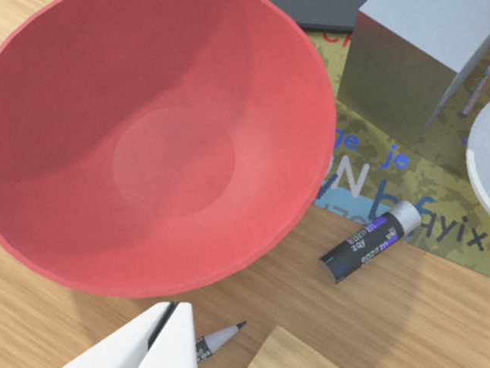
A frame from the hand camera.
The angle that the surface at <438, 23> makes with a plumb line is 90 degrees.
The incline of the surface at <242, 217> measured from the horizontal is 36 degrees.
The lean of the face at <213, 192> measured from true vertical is 90 degrees.
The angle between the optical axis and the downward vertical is 22 degrees.
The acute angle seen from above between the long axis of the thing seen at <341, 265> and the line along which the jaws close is 35 degrees.
